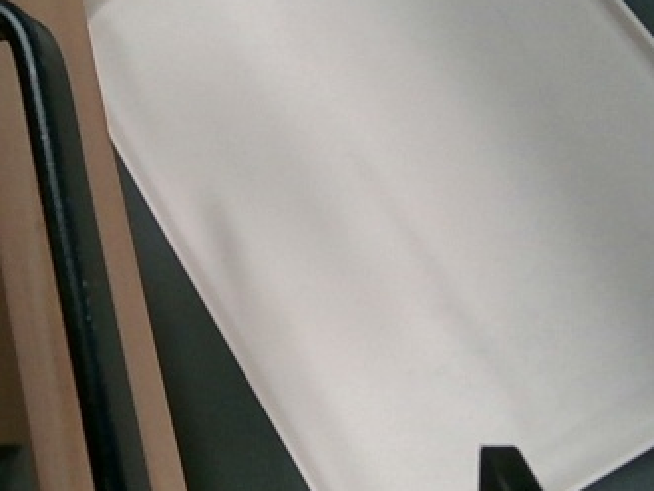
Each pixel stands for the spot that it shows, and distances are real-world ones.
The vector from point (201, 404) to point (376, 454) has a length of 10.0 centimetres.
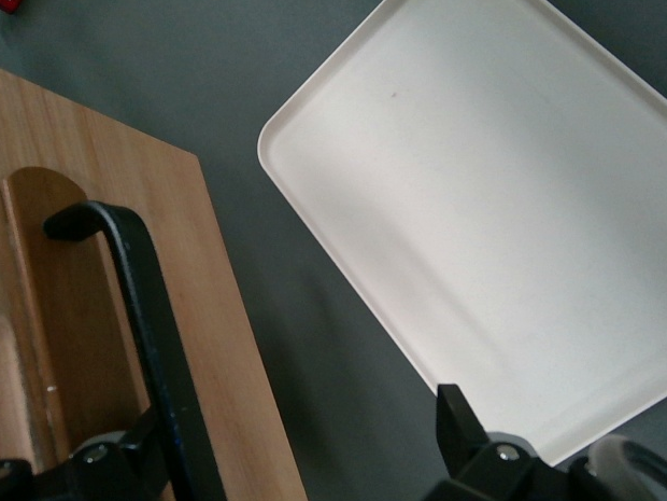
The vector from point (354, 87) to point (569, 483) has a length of 36.5 centimetres.
